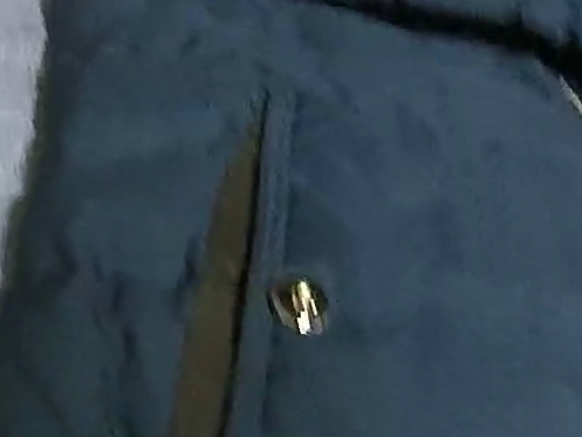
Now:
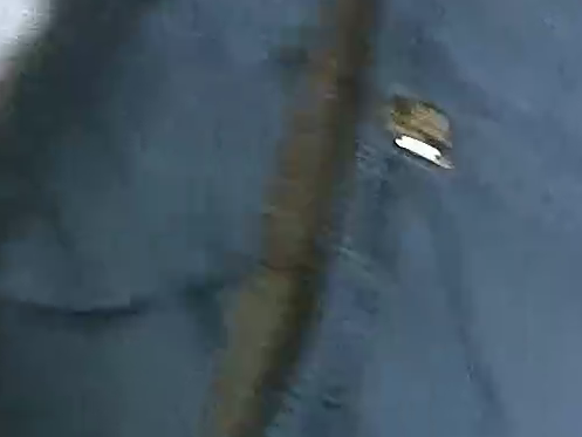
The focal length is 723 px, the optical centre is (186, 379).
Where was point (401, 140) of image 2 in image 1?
[284, 320]
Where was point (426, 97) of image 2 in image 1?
[307, 268]
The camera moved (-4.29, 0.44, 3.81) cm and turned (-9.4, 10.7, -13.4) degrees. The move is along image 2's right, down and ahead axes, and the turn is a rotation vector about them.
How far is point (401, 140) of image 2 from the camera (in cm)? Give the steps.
Match in image 1: (284, 320)
Lens distortion: too large to triangulate
Estimated depth ≈ 13.4 cm
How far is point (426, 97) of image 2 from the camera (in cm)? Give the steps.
Match in image 1: (307, 268)
Lens distortion: too large to triangulate
Estimated depth ≈ 14.2 cm
